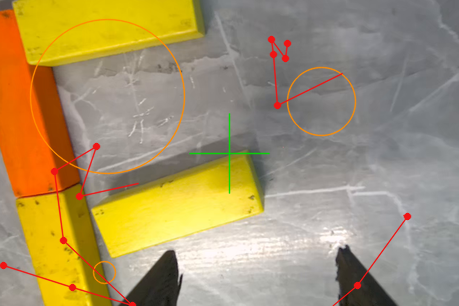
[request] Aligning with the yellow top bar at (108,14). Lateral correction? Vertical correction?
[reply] Left by 7.3 cm / up by 8.1 cm.
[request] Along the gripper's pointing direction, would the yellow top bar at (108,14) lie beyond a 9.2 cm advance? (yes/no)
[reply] No.
